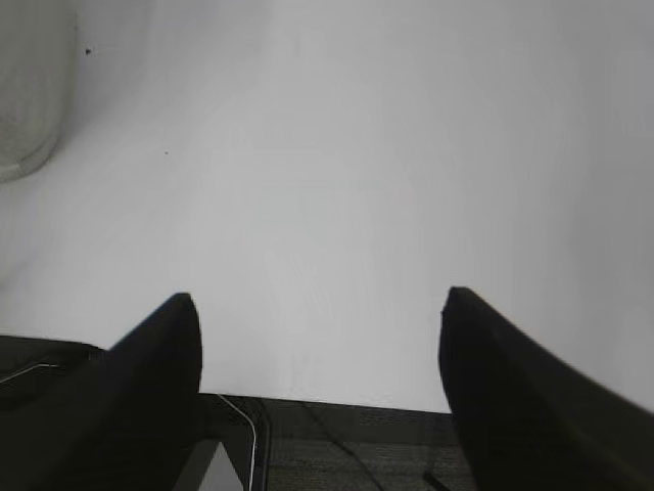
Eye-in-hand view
Which is farther out, the point at (347, 97) or the point at (180, 403)? Return JSON. -> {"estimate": "point at (347, 97)"}
What is the Euclidean distance between the point at (124, 195) and the point at (124, 48), in m? Return JSON. -> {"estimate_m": 0.102}
what depth is the point at (124, 48) at
In m, please. Return JSON. -> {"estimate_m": 0.345}
depth from camera for the point at (89, 127)
In m, please. Return JSON. -> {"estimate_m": 0.336}
Tell me the distance from the viewpoint to the point at (592, 281). In m, please. Return JSON. -> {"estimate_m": 0.345}
Give me the range from the camera to the point at (512, 54). In m, please. Return JSON. -> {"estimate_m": 0.365}
